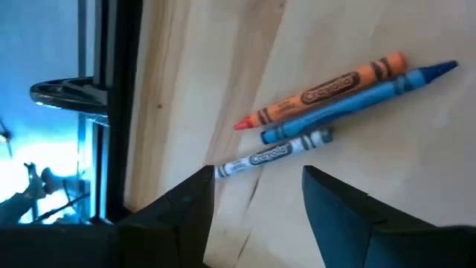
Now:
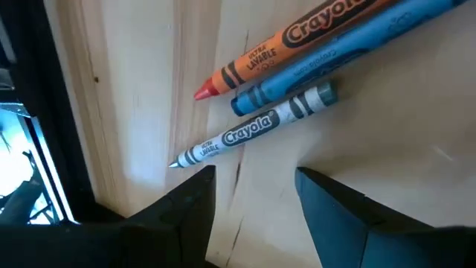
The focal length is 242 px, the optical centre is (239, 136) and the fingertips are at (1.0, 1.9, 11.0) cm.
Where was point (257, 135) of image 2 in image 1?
[276, 158]
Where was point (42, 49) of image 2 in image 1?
[128, 80]
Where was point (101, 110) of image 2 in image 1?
[156, 129]
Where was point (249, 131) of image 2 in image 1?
[270, 155]
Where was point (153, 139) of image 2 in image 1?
[192, 156]
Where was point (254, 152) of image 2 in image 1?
[271, 172]
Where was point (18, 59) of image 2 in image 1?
[113, 86]
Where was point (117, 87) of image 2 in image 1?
[175, 114]
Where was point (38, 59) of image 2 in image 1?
[123, 86]
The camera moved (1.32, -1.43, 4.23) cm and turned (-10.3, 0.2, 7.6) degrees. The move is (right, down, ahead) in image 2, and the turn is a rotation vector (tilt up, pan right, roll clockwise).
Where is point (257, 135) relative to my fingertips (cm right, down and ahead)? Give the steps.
In image 1: (276, 158)
Lens distortion: small
Without the rotation = (276, 158) rotated by (10.3, -0.2, -7.6) degrees = (275, 109)
Parallax in y = 109 - 135 = -26 px
Pixels from centre = 109 - 136 = -27 px
Depth = (focal length * move down - pixels from centre * move ahead) / parallax = (242 * (-1.43) - (-27) * 4.23) / (-26) = (-346.06 - (-114.21)) / (-26) = -231.85 / (-26) = 8.9 cm
Right of the camera = (x - centre x) * depth / focal length = (257 - 239) * 8.9 / 242 = 0.7 cm
Down from the camera = (y - centre y) * depth / focal length = (135 - 136) * 8.9 / 242 = 0.0 cm
From the fingertips = (right, down, depth) - fingertips = (0.7, 0.0, 8.9) - (1.0, 1.9, 11.0) = (-0.3, -1.9, -2.1) cm
Would closing now pinch that exact spot? no
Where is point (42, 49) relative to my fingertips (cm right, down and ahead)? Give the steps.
In image 1: (128, 80)
Lens distortion: small
Without the rotation = (128, 80) rotated by (10.3, -0.2, -7.6) degrees = (111, 48)
Parallax in x = 111 - 42 = 69 px
Pixels from centre = 111 - 239 = -128 px
Depth = (focal length * move right - pixels from centre * move ahead) / parallax = (242 * 1.32 - (-128) * 4.23) / 69 = (319.44 - (-541.44)) / 69 = 860.88 / 69 = 12.5 cm
Right of the camera = (x - centre x) * depth / focal length = (42 - 239) * 12.5 / 242 = -10.2 cm
Down from the camera = (y - centre y) * depth / focal length = (49 - 136) * 12.5 / 242 = -4.5 cm
From the fingertips = (right, down, depth) - fingertips = (-10.2, -4.5, 12.5) - (1.0, 1.9, 11.0) = (-11.2, -6.4, 1.5) cm
Would closing now pinch that exact spot? no
